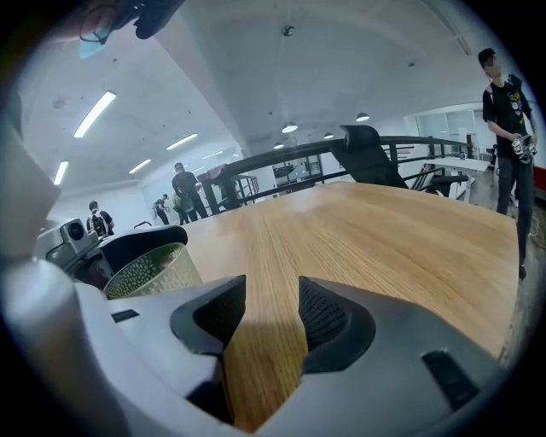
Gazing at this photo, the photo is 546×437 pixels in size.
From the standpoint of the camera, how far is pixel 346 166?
65.6 cm

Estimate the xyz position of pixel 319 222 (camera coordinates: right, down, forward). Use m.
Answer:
(0.109, 0.015, 0.303)

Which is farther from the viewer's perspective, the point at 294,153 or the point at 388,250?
the point at 294,153

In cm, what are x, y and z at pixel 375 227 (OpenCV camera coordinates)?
(19.8, 2.2, 21.4)

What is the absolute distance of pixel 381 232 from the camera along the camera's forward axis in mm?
194

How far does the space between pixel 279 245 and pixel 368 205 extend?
0.28 meters

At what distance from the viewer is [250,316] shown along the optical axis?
0.403ft

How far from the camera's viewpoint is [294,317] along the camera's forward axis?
111 mm

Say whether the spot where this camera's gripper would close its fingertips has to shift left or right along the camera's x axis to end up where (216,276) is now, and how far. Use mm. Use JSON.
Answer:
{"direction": "left", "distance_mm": 97}

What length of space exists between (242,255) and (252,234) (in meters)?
0.09

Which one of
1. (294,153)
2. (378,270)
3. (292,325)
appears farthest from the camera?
(294,153)

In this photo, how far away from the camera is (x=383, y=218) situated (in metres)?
0.23

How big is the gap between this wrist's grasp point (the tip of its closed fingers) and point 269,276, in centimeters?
8.2

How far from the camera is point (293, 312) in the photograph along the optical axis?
0.384 feet

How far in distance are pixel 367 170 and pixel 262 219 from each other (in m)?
0.72

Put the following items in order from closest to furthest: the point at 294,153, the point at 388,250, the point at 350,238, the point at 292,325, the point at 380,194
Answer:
the point at 292,325 → the point at 388,250 → the point at 350,238 → the point at 380,194 → the point at 294,153

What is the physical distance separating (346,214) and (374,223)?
0.08 m

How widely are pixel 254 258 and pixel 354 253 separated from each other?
17.0 centimetres

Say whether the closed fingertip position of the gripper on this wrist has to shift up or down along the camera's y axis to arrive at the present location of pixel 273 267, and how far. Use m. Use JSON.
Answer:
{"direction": "down", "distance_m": 0.028}

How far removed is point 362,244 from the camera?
0.607 ft

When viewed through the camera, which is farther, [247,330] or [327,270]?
[327,270]

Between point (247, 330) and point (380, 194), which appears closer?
point (247, 330)

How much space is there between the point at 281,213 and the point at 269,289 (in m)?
0.30

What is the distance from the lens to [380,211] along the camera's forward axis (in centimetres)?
26.5

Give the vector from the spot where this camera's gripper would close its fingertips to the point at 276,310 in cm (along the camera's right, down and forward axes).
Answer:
(0.9, 5.2, 1.8)

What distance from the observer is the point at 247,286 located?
0.556 ft

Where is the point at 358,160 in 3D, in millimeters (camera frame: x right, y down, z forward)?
(518, -343, 678)
